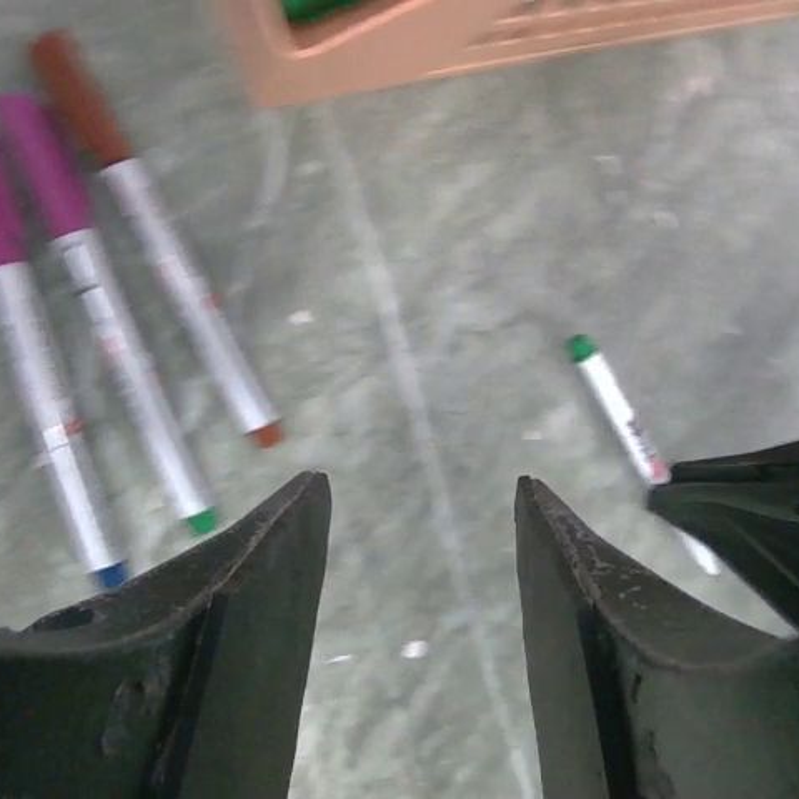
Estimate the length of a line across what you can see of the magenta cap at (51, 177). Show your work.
Actual size ≈ 4.1 cm
Endpoints: (15, 95), (75, 230)
Size in pixels = √((75 − 15)² + (230 − 95)²) = 148 px
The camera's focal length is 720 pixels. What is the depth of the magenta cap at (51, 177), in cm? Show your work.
Distance from the camera = focal length × actual size / size in pixels = 720 × 4.1 / 148 = 19.9 cm
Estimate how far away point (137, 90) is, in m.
0.23
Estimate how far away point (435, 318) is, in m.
0.28
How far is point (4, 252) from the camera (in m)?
0.20
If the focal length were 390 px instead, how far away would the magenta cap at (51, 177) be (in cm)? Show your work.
Distance from the camera = focal length × actual size / size in pixels = 390 × 4.1 / 148 = 10.8 cm
